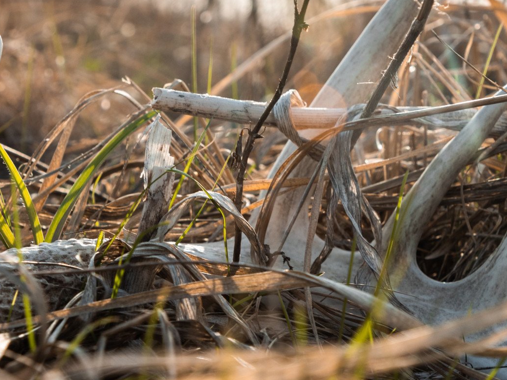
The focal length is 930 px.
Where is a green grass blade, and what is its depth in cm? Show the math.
Pixel: (91, 172)
Endpoints: (46, 240), (146, 112)
Size in the image = √((146 − 46)² + (240 − 112)²) = 162 px
Physical size ≈ 8.3 cm
Distance = focal length × physical size ÷ size in the image = 930 × 8.3 ÷ 162 = 47.6 cm
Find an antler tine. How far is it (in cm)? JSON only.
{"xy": [359, 80], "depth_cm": 48.5}
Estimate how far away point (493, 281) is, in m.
0.431
